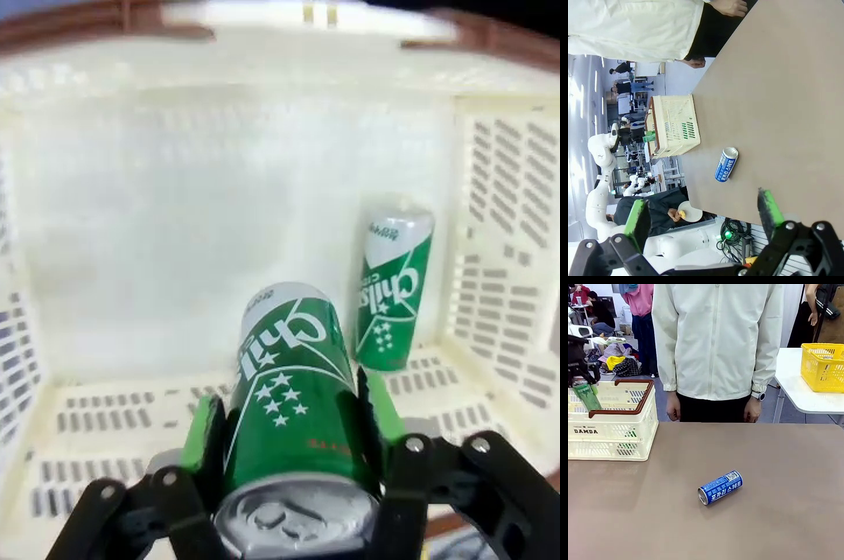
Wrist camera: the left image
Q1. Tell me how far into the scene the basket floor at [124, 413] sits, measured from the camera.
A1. 0.303 m

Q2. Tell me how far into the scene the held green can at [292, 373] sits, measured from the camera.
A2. 0.131 m

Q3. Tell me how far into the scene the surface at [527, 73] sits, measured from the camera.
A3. 0.143 m

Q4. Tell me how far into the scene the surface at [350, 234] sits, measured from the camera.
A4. 0.343 m

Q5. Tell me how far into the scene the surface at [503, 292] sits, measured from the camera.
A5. 0.297 m

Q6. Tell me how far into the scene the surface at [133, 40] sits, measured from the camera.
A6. 0.106 m

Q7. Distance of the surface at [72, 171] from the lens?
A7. 0.284 m

